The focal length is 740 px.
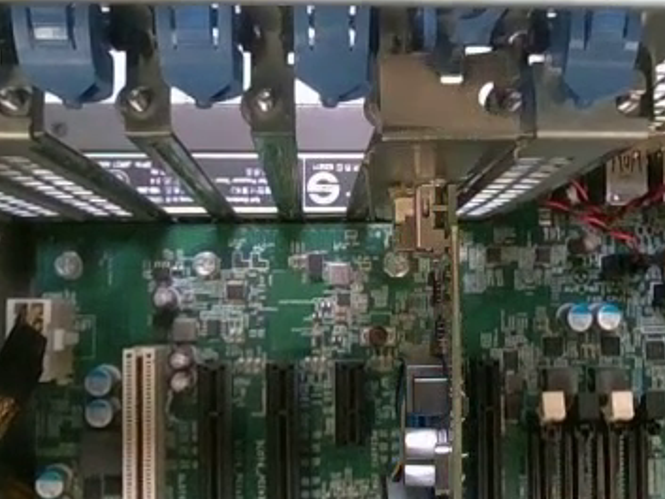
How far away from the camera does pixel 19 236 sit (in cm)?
22.8

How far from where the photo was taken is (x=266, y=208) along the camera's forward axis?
8.46 inches

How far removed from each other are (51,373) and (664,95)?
0.579ft

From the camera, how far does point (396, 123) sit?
123 millimetres

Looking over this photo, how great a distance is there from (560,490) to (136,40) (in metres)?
0.18

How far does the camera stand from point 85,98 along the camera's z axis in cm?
11.7

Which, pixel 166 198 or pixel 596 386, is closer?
pixel 166 198

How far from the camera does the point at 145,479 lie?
212 mm

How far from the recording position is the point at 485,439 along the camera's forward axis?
8.76 inches

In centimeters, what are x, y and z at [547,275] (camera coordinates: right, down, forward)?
(6.8, 0.8, 23.3)

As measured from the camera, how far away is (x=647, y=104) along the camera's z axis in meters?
0.12

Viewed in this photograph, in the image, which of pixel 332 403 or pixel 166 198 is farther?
pixel 332 403

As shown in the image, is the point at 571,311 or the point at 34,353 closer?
the point at 34,353

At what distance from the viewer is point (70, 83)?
0.11m

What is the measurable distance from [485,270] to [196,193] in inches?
3.80

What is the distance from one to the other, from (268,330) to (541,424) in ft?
0.28

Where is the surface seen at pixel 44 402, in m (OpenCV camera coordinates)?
(-0.087, 0.046, 0.224)

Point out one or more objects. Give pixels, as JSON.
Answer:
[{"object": "gpu", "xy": [428, 449]}]
